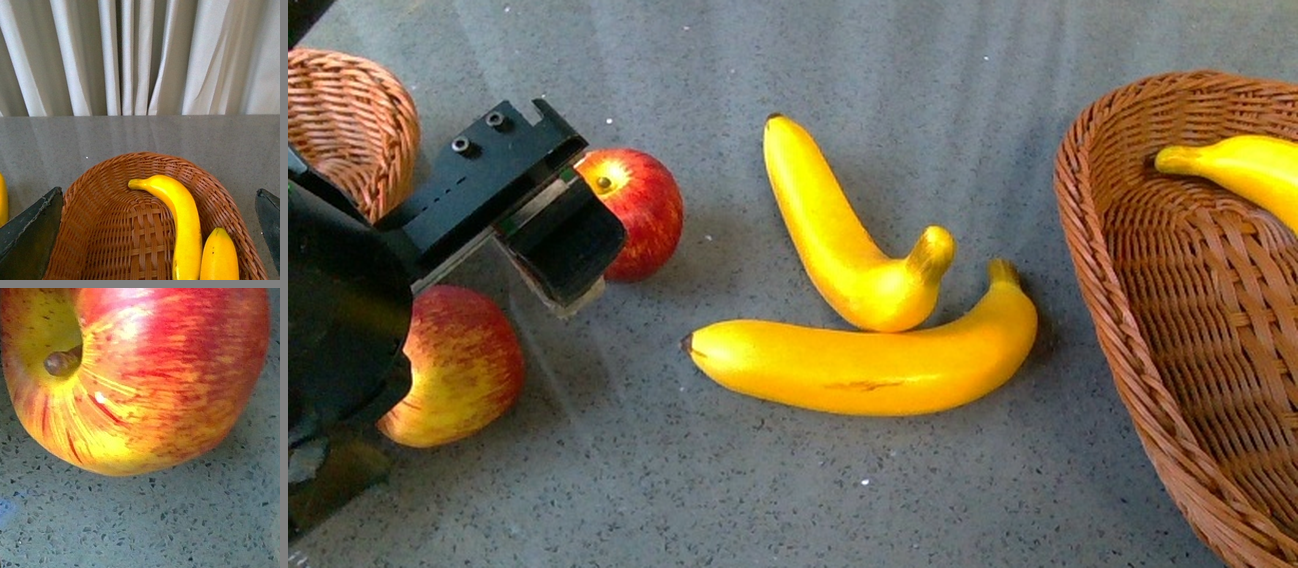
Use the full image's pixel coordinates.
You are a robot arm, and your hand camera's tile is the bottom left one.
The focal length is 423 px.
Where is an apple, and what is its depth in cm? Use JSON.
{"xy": [133, 338], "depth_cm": 8.4}
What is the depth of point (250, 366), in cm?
10.0
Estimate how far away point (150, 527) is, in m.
0.178
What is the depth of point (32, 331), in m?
0.106
